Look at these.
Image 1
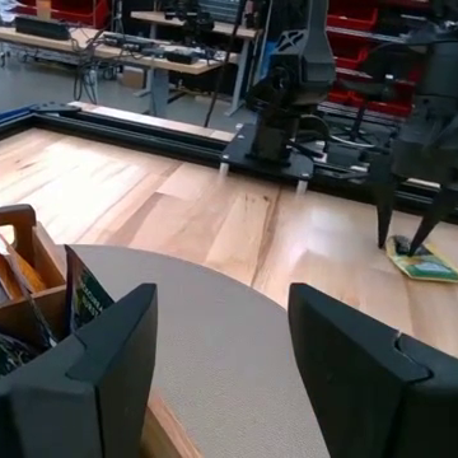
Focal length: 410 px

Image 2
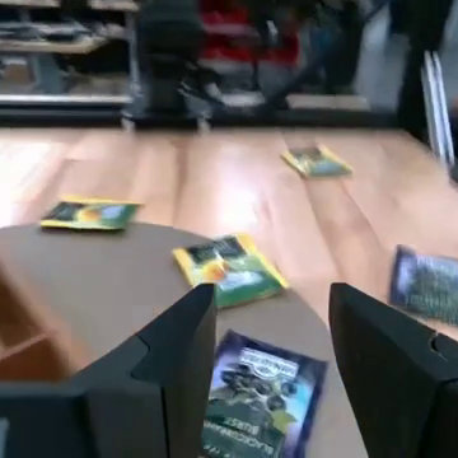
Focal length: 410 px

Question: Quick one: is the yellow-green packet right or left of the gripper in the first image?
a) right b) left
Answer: a

